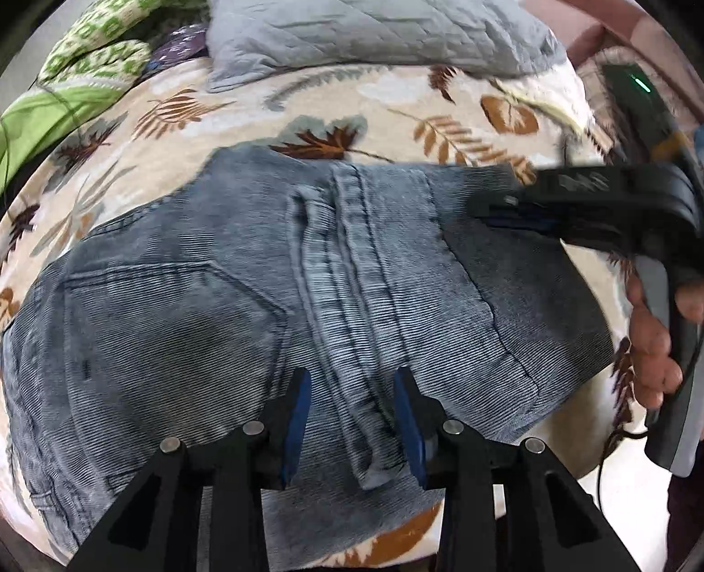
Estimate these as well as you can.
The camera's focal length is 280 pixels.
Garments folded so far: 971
**Camera distance of the grey-blue denim pants at pixel [242, 319]? Roughly is fine.**
Depth: 14 centimetres.

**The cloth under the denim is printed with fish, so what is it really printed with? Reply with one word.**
Leaves

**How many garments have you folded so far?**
971 garments

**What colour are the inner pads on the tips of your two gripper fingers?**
Blue

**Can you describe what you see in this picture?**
A pair of folded grey-blue denim pants lies on a leaf-print cloth in front of my black gripper, with a grey pillow behind and a hand holding another black device on the right.

**Give me the depth of point [232, 98]. Roughly is fine.**
It's 28 centimetres away.

